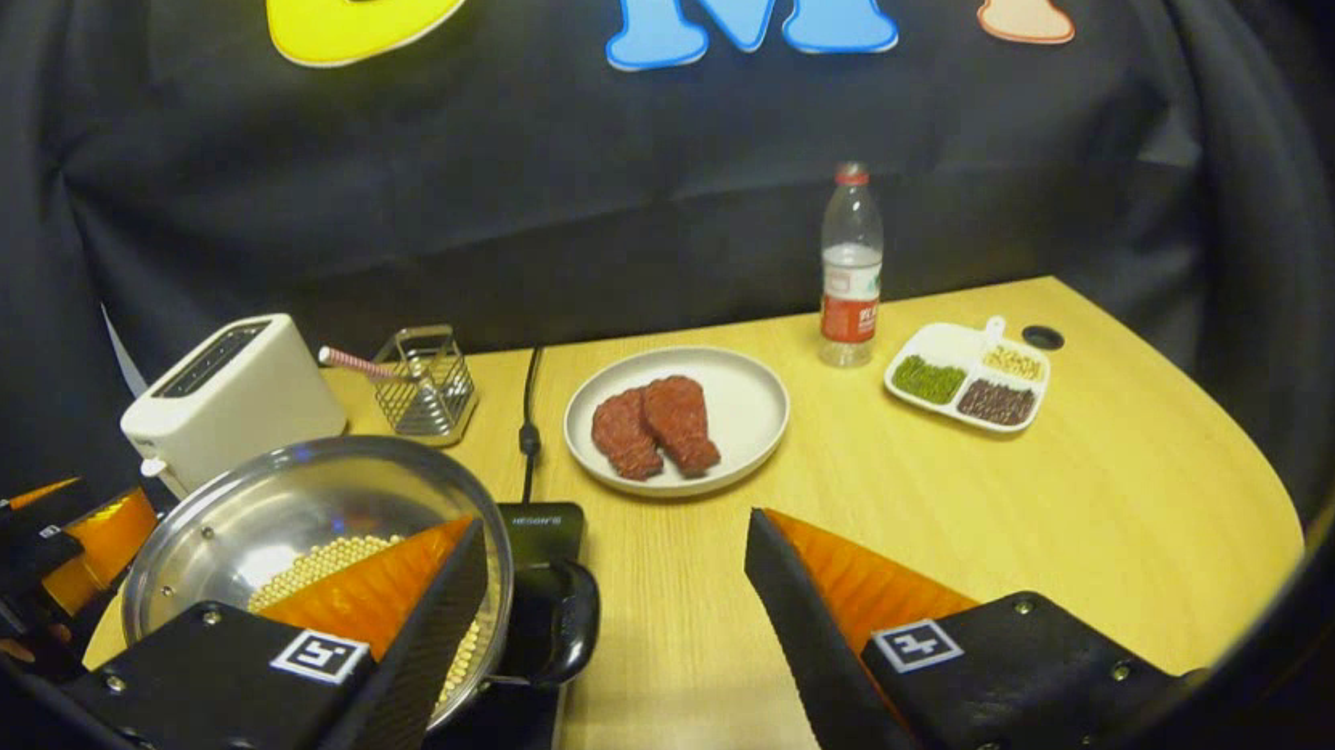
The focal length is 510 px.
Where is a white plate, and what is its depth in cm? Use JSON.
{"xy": [739, 384], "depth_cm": 49.5}
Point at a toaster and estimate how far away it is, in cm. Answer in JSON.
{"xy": [240, 400], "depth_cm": 34.9}
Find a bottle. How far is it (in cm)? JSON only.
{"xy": [853, 232], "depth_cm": 44.1}
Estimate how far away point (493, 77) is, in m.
0.513
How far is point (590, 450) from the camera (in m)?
0.438
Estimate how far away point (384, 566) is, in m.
0.109
